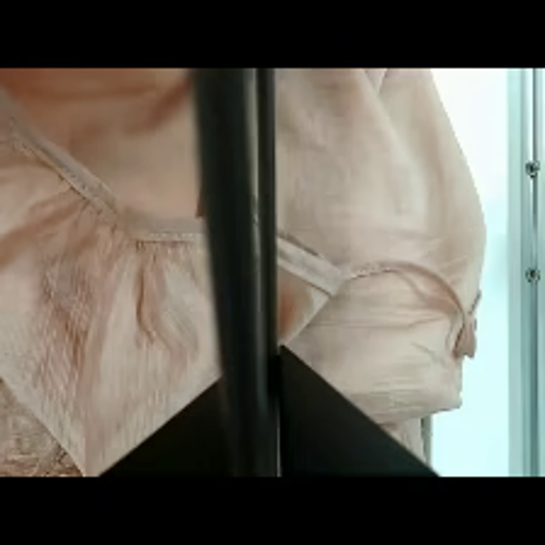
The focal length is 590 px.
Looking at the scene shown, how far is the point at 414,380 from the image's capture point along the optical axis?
0.869 ft

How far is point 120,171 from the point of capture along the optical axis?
24.6 cm

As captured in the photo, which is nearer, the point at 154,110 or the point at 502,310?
the point at 154,110

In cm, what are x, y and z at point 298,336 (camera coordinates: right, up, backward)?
(1.9, -2.4, -25.5)

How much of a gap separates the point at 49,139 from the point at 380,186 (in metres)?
0.16

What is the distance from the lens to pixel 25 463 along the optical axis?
23.9 cm

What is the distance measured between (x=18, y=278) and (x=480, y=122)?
281 mm

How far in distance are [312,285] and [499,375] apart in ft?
0.58

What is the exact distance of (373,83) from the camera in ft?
1.03

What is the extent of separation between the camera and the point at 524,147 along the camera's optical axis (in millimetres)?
370

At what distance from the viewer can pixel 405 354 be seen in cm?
26.3

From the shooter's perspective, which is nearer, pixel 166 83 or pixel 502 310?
pixel 166 83

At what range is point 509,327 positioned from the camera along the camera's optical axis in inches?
14.54

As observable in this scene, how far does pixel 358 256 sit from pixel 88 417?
141mm

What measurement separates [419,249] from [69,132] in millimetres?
175

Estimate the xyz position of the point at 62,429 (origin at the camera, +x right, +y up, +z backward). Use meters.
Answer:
(-0.073, -0.056, -0.222)

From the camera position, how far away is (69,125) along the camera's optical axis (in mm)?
248

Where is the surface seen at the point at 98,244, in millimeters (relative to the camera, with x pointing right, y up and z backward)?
(-62, 15, -231)

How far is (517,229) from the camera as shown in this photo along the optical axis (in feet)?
1.21

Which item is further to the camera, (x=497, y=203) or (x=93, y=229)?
(x=497, y=203)

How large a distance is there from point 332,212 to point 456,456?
0.18 metres
